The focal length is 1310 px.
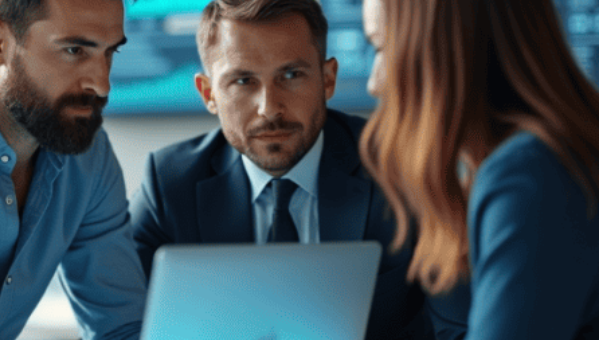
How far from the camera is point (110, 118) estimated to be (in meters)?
5.75

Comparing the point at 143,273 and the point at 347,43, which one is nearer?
the point at 143,273

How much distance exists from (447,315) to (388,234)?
270 mm

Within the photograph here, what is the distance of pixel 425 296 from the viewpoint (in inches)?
91.5

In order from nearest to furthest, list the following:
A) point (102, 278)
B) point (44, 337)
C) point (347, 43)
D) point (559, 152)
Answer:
1. point (559, 152)
2. point (102, 278)
3. point (44, 337)
4. point (347, 43)

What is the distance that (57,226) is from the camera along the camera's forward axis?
7.48 feet

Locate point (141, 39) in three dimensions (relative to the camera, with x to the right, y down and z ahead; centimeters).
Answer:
(-69, -57, 570)

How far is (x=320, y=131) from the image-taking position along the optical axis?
2.51 metres

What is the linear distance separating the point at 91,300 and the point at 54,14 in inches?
19.9

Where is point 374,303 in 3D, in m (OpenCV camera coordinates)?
(0.13, 0.23, 2.30)

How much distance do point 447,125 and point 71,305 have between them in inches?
39.8

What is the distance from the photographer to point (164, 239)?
98.7 inches

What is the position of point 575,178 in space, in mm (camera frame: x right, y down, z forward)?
(303, 9, 1488)

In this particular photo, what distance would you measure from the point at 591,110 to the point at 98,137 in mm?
1094

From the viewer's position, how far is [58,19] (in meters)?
2.21

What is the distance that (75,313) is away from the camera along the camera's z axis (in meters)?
2.31

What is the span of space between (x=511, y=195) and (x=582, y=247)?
10cm

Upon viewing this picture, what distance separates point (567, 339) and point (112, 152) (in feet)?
3.94

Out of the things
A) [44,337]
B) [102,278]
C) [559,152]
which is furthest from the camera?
[44,337]

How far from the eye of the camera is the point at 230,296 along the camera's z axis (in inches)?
54.5

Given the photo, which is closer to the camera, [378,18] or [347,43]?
[378,18]

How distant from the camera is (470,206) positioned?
1517mm
